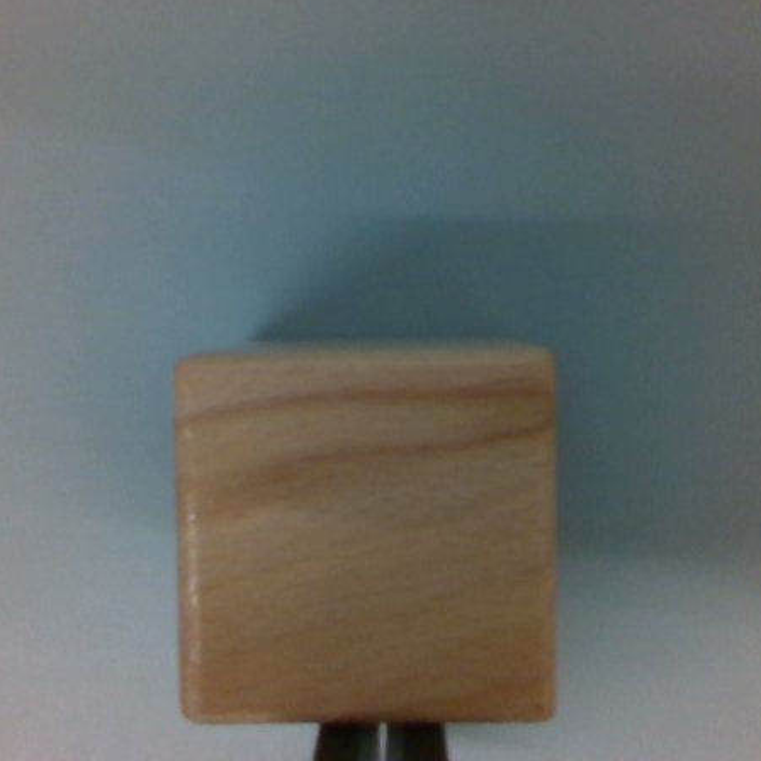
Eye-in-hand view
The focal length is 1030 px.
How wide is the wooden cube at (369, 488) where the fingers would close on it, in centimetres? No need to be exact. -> 4 centimetres.
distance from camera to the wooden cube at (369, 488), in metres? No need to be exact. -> 0.12 metres.
